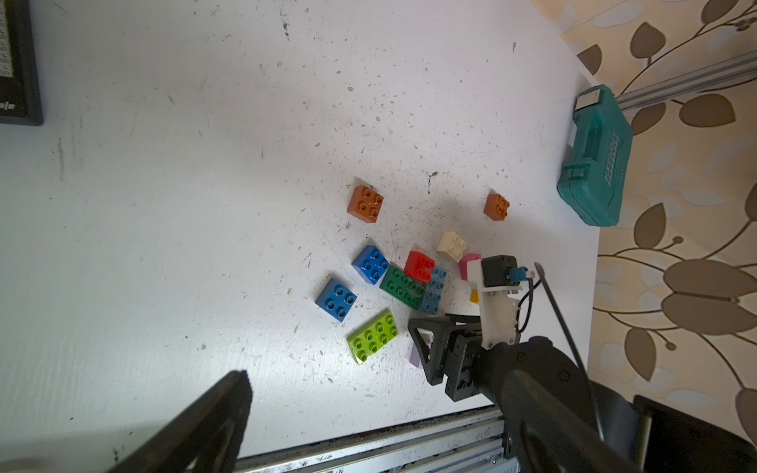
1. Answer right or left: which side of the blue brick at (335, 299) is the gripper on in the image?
right
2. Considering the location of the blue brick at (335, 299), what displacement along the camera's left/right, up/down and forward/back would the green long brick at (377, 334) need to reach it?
left: 4.5 centimeters, then up: 4.8 centimeters, then back: 3.8 centimeters
